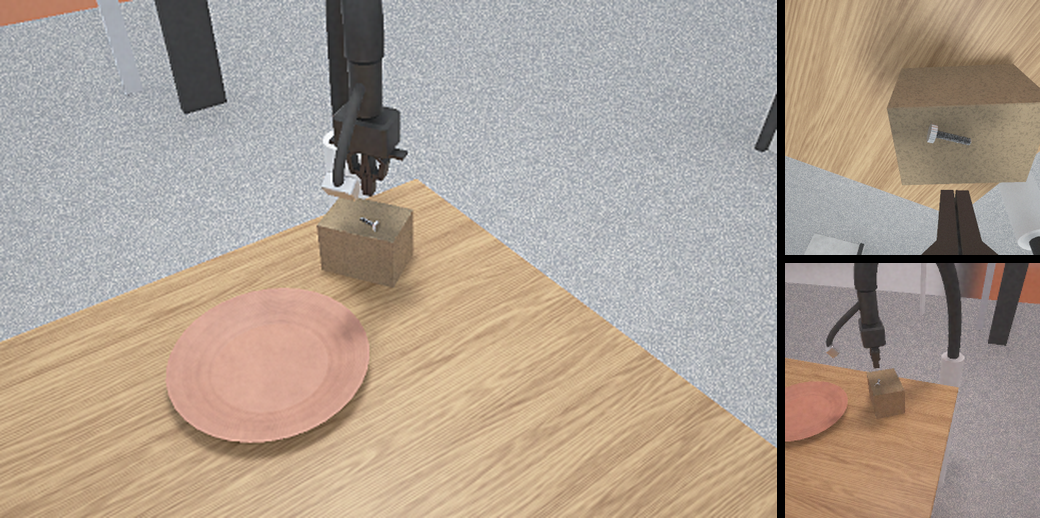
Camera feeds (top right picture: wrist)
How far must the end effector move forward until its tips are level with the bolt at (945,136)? 5.2 centimetres in the pointing direction.
